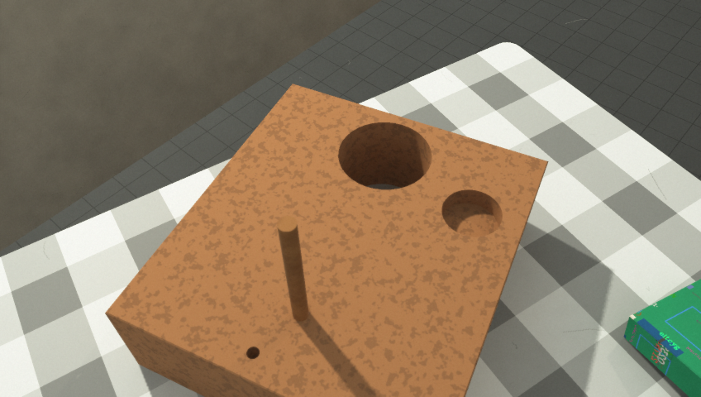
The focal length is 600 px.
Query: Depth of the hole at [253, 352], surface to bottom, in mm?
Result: 6
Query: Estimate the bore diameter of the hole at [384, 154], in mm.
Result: 46
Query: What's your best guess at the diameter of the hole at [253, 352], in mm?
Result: 5
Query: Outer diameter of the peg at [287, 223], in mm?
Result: 7
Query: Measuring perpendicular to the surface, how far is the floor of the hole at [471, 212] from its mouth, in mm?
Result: 10
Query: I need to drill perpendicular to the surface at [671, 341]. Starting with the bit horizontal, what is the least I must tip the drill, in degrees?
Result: 77
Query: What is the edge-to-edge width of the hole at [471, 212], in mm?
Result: 27
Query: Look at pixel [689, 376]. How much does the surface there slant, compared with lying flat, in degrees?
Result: 90
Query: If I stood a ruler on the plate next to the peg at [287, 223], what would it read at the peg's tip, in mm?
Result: 59
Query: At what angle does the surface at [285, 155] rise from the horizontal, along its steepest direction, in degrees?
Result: 0
